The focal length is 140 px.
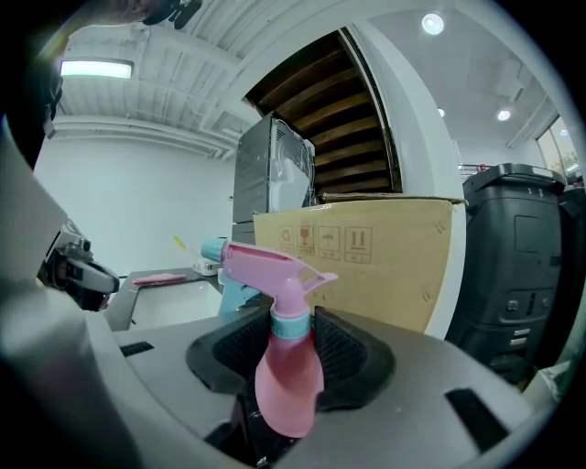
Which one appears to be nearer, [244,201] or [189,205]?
[244,201]

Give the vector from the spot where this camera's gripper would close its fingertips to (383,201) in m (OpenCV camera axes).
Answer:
(0.161, -0.114, 0.100)

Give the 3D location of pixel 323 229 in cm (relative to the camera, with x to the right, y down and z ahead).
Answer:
(6.6, -1.5, 28.7)

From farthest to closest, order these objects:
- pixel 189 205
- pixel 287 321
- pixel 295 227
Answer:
pixel 189 205
pixel 295 227
pixel 287 321

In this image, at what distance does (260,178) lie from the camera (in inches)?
34.87

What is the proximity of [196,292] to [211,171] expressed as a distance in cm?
240.1

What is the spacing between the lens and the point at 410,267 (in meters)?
0.193

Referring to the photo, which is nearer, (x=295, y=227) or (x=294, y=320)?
(x=294, y=320)

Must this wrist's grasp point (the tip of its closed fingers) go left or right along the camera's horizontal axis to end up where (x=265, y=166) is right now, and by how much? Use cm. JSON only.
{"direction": "left", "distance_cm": 17.7}

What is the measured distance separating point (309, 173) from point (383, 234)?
41.42 inches

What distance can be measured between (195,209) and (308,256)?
2.445 metres

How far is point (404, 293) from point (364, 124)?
1726 mm

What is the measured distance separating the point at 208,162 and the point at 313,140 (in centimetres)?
185.9

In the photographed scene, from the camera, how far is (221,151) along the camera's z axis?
2.029m

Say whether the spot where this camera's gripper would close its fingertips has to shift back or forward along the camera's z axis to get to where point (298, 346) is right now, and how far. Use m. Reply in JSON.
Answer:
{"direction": "back", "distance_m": 0.022}

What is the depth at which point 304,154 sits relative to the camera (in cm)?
109.2

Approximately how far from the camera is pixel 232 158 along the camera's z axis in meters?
2.375

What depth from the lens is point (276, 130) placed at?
2.820 ft

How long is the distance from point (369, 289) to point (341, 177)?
75.77 inches

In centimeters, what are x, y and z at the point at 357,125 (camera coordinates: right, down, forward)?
(71.8, -123.4, 119.8)

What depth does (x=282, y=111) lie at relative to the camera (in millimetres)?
1316

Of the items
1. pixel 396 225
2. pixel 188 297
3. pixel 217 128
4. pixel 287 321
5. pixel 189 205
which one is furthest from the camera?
pixel 189 205

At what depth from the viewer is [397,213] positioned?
0.196 metres

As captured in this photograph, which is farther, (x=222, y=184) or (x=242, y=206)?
(x=222, y=184)

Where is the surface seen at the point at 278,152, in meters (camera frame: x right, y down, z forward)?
(-0.097, -0.596, 0.888)

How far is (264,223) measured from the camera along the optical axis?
432 mm

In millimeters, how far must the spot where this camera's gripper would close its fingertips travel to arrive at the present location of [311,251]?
214
